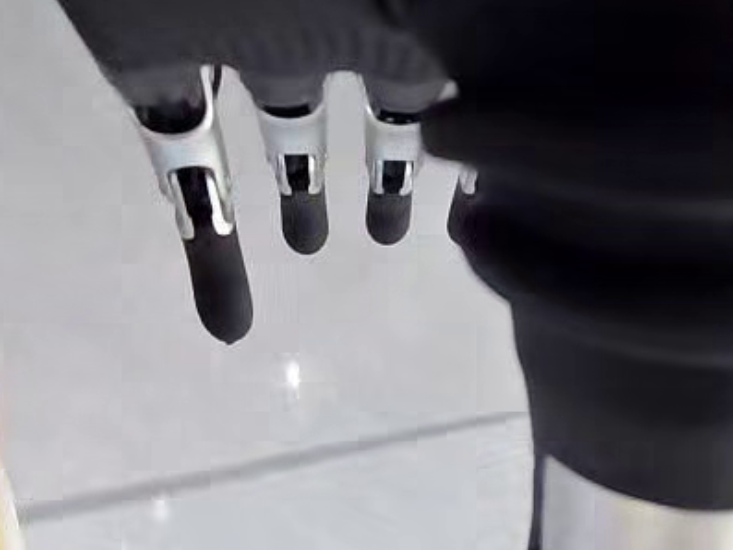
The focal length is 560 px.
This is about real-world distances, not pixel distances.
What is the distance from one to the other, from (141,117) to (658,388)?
10.7cm

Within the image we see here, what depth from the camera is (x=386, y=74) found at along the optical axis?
0.310 ft

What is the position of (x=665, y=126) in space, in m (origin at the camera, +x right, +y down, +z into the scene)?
(0.028, -0.014, 0.053)

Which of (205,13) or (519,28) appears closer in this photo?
(519,28)

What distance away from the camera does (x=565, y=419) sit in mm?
84

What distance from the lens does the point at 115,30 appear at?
86 mm

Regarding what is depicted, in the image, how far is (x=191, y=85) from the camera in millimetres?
107

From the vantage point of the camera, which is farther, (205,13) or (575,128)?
(205,13)

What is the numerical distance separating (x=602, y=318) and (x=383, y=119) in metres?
0.113

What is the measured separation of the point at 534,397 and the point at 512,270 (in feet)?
0.092

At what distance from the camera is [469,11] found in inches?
2.50

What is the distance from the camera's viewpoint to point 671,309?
6.3cm

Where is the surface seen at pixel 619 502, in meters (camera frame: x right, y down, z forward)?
(0.039, 0.036, 0.084)

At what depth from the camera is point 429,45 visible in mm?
71

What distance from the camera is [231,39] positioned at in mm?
90

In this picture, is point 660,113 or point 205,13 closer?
point 660,113

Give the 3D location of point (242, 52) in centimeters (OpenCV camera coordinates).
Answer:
(-2.0, -3.6, 9.3)

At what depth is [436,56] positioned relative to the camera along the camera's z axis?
7.1 centimetres

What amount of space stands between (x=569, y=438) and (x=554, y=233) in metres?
0.035
